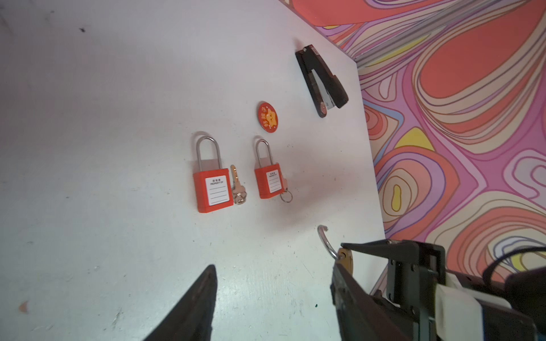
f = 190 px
Relative to the gripper's fingertips, the closer of the key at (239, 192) and the black stapler is the key.
Considering the round red badge and the padlock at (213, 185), the object farther from the gripper's fingertips is the round red badge.
